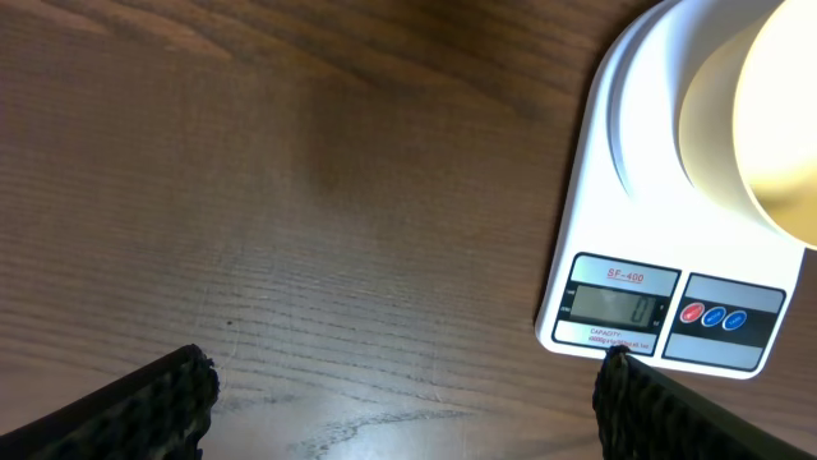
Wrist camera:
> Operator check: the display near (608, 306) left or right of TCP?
right
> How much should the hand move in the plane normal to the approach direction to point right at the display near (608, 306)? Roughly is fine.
right: 11 centimeters, down: 7 centimeters
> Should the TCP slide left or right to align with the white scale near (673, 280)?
right
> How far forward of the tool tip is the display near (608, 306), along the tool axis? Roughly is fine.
12 centimeters
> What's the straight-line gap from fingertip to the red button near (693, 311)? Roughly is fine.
23 centimeters
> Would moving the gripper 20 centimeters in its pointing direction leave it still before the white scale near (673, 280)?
no
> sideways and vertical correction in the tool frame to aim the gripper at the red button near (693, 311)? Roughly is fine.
right: 17 centimeters, down: 8 centimeters
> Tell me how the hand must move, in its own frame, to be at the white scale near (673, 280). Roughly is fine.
right: 15 centimeters, down: 6 centimeters, forward: 13 centimeters
